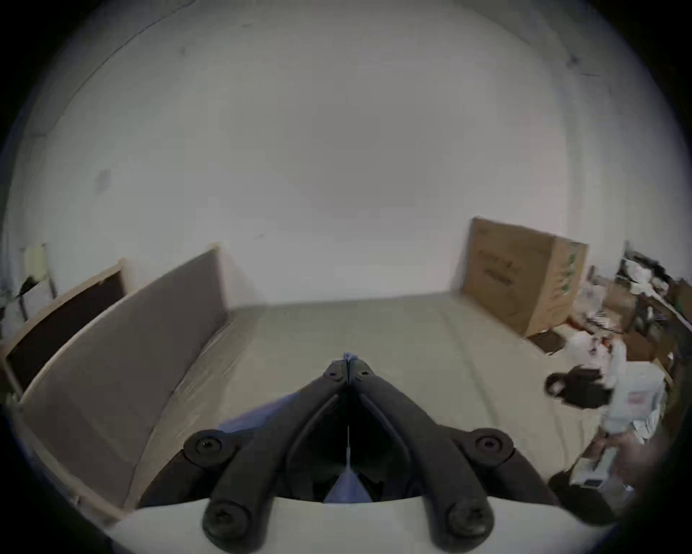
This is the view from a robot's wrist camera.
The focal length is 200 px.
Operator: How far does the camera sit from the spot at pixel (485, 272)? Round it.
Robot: about 104 centimeters
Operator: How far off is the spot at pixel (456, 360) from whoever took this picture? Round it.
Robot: about 68 centimeters
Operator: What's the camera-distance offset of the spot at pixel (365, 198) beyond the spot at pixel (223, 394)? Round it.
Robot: about 48 centimeters
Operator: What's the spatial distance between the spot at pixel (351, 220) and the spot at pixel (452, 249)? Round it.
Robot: about 66 centimeters
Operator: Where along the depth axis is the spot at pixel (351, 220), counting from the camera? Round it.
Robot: about 104 centimeters
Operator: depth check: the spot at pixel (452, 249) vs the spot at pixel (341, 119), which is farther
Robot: the spot at pixel (452, 249)
